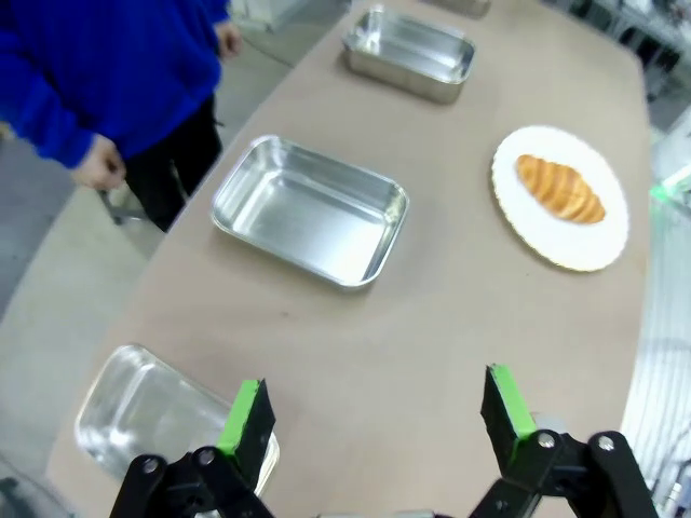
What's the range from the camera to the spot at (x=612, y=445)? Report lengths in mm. ~79 millimeters
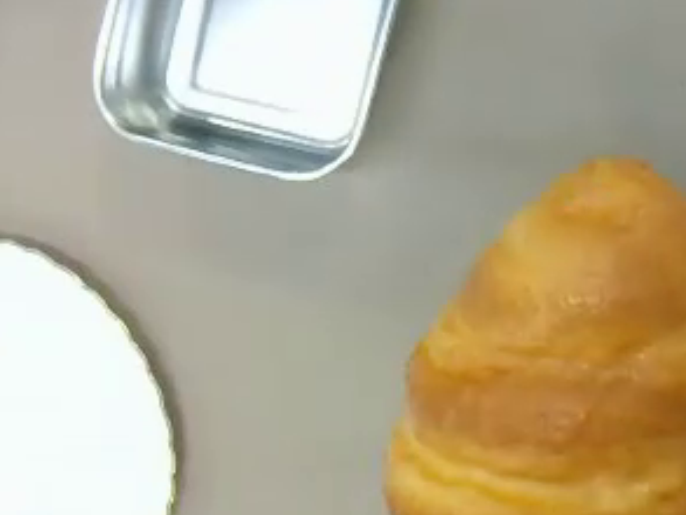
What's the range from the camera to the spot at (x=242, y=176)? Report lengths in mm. ~426 millimeters
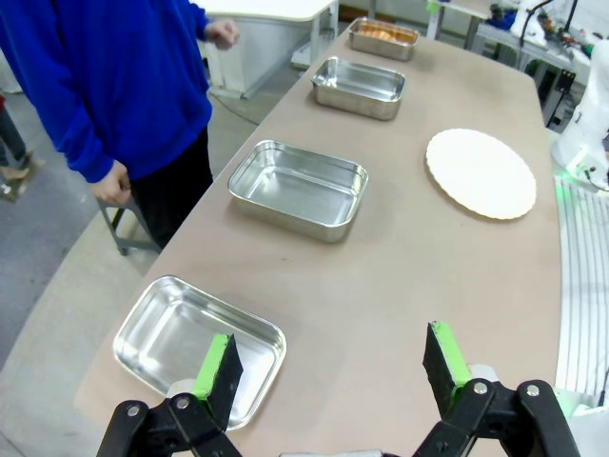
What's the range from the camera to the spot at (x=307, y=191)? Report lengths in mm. ~543 millimeters
